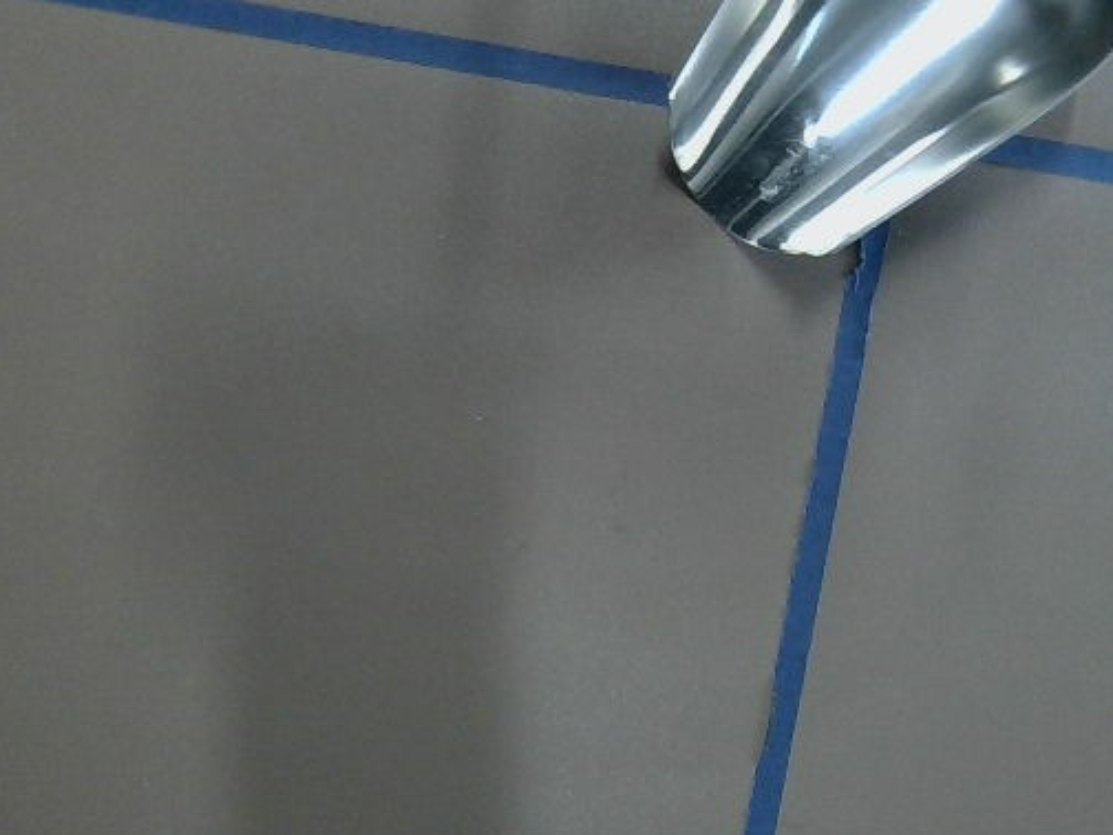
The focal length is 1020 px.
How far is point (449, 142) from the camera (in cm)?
32.1
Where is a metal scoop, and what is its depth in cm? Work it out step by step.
Position in the image: (919, 49)
Edge pixels: (676, 75), (1087, 75)
Apparent size = 1087 - 676 = 411 px
Real size ~ 11.6 cm
Distance from the camera = focal length * real size / apparent size = 1020 * 11.6 / 411 = 28.8 cm
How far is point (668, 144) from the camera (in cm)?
32.1
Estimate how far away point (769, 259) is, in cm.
32.3
